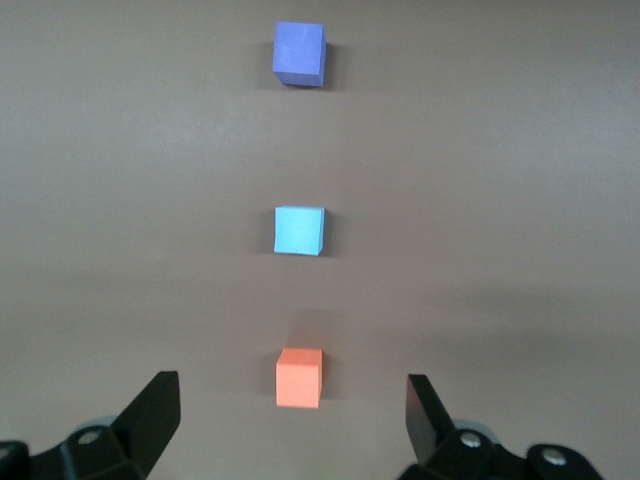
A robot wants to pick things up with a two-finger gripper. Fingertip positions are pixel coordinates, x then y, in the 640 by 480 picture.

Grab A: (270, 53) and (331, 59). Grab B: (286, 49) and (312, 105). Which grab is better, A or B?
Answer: A

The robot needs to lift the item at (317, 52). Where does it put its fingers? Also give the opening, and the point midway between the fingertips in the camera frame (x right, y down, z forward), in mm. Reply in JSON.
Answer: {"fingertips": [[271, 55], [331, 58]], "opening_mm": 80, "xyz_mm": [-29, -246, 513]}

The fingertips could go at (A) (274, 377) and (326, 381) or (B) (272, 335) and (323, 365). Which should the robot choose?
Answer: A

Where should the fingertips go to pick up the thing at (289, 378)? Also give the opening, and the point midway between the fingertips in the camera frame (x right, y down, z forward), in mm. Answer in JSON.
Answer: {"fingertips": [[273, 374], [327, 378]], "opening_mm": 81, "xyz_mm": [-33, 202, 580]}

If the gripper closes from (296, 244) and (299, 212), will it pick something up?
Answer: No

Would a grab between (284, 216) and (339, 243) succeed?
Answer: No

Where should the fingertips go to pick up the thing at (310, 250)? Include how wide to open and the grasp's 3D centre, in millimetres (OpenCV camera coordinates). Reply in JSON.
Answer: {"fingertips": [[272, 226], [329, 230]], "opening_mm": 80, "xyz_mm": [-31, -18, 550]}

